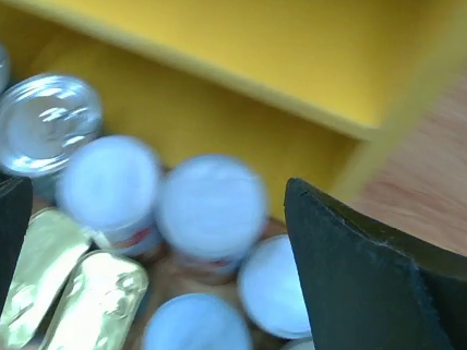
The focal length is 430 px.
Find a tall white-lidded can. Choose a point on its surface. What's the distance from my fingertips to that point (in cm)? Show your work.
Where the fingertips would meet: at (156, 189), depth: about 14.9 cm
Tall white-lidded can: at (108, 182), depth: about 27.3 cm
Forward = object depth - fingertip depth = 27.3 - 14.9 = 12.4 cm
Right of the fingertips: about -3.6 cm
Down from the fingertips: about 1.2 cm
Straight-line distance = sqrt(forward^2 + right^2 + down^2) = sqrt(12.4^2 + (-3.6)^2 + 1.2^2) = 13.0 cm
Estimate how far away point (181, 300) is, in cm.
28.2
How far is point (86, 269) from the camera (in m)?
0.317
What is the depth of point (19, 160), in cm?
30.0
